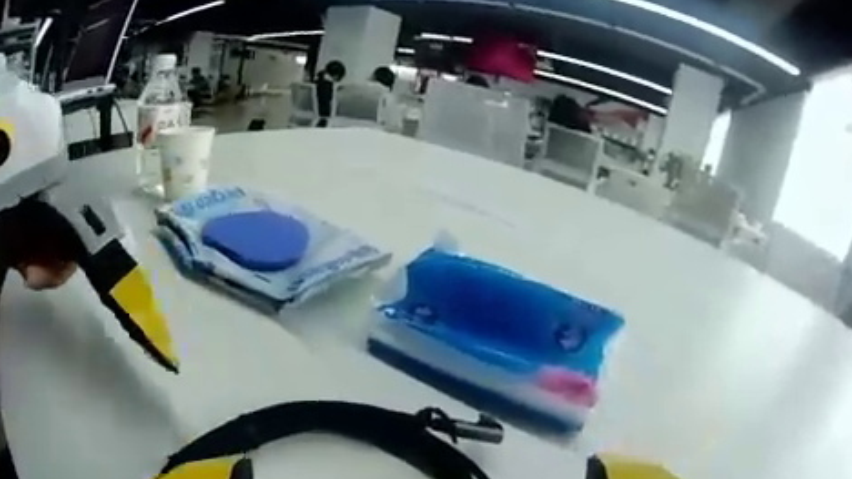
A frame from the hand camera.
I'm about to grab the blue tissue pack at column 499, row 339. How wide is it?
1. 2.4 cm
2. 4.3 cm
3. 7.7 cm
3
